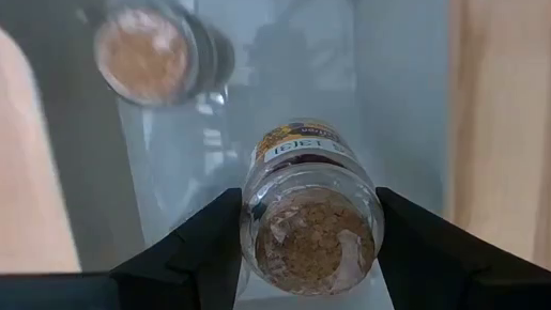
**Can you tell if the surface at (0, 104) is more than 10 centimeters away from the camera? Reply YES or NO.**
YES

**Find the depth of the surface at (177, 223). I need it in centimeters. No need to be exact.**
Around 20 centimeters

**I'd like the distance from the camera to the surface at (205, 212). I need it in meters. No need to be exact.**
Around 0.09 meters

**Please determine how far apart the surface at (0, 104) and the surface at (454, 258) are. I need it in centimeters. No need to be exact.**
Around 22 centimeters

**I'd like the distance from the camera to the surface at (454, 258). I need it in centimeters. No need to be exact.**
Around 6 centimeters

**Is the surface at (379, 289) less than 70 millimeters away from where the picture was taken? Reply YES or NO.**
NO

